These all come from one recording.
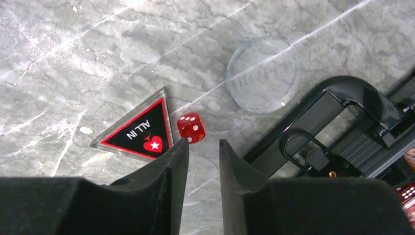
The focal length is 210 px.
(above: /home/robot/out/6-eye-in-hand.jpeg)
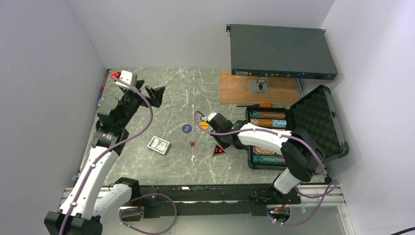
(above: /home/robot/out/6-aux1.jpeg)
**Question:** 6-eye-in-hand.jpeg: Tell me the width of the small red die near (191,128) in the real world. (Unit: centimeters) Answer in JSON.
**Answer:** {"result_cm": 1.9}

